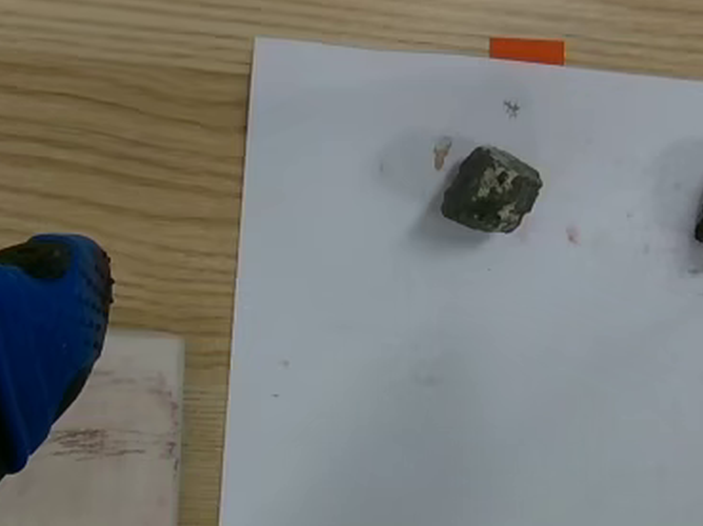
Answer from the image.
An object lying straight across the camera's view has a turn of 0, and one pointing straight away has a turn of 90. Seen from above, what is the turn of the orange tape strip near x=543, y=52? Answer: Around 1°.
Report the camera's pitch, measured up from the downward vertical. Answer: Around 11°.
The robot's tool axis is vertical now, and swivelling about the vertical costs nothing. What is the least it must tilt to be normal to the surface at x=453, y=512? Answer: Around 1°.
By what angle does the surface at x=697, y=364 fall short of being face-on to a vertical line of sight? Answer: Around 0°.
